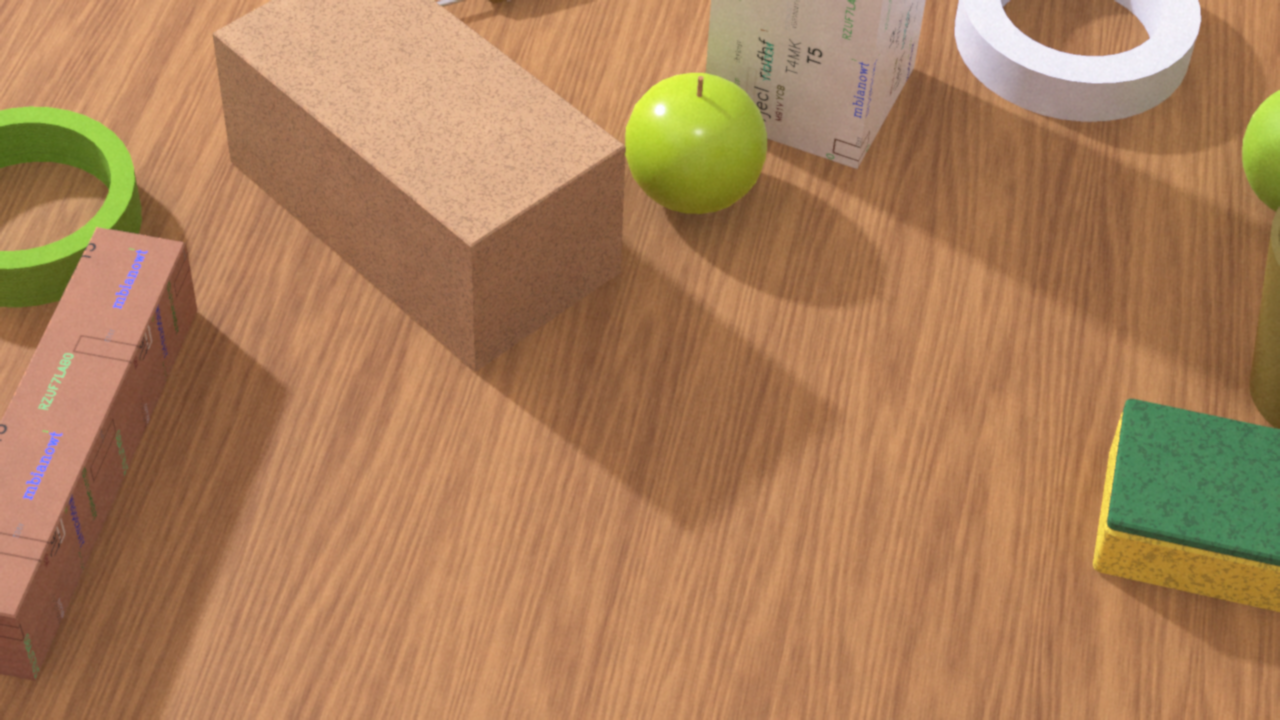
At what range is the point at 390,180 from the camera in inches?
35.65

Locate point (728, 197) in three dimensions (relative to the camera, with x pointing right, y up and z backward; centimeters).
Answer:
(3.8, 6.9, -98.0)

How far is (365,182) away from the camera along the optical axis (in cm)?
92.3

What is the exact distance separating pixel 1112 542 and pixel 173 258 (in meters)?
0.39

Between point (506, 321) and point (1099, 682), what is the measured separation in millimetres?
275

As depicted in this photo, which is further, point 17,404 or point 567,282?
point 567,282

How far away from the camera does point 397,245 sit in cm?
93.2

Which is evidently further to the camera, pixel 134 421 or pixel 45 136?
pixel 45 136

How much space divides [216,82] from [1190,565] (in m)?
0.48

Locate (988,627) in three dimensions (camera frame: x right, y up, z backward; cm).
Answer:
(13.2, -10.1, -87.0)

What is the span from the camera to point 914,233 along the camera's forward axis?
3.287 ft

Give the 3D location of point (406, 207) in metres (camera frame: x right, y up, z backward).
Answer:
(-0.092, 0.060, -0.908)

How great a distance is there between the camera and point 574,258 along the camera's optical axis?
0.94 metres

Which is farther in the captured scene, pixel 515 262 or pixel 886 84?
pixel 886 84

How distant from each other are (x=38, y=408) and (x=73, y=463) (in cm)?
3.1

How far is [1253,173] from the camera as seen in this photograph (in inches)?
39.19

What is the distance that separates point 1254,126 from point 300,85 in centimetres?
40.9

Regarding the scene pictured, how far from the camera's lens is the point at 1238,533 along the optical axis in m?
0.86

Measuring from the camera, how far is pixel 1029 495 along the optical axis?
912mm

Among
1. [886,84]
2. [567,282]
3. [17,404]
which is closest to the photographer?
[17,404]

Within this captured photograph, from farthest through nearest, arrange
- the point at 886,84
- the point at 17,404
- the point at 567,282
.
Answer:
the point at 886,84 → the point at 567,282 → the point at 17,404

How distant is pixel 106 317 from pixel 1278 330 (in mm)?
459

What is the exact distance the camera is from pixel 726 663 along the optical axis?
856 mm
